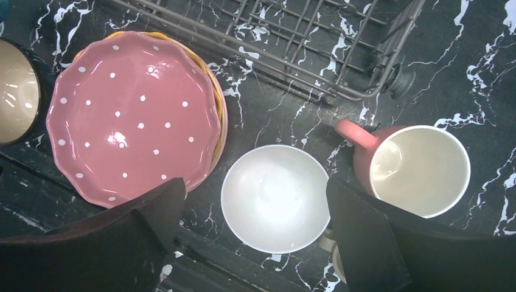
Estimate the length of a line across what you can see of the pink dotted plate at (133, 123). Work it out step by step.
Real size: about 19.0 cm
Edge pixels: (49, 135), (213, 99)
Size in pixels = sqrt((213 - 49)^2 + (135 - 99)^2) = 168 px
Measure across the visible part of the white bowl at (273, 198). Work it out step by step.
Real size: about 11.6 cm
Edge pixels: (273, 145), (276, 253)
Size in pixels = sqrt((276 - 273)^2 + (253 - 145)^2) = 108 px
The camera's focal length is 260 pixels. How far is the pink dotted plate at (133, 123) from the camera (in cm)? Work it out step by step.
Distance = focal length * real size / size in pixels = 260 * 19.0 / 168 = 29.4 cm
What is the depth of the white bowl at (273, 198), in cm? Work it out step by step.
Distance = focal length * real size / size in pixels = 260 * 11.6 / 108 = 27.9 cm
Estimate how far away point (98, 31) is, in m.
0.34
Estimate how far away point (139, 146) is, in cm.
29.8
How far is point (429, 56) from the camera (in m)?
0.31
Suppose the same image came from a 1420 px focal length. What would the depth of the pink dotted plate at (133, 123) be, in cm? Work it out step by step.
Distance = focal length * real size / size in pixels = 1420 * 19.0 / 168 = 160.6 cm
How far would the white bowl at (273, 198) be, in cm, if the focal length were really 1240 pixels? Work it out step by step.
Distance = focal length * real size / size in pixels = 1240 * 11.6 / 108 = 133.2 cm
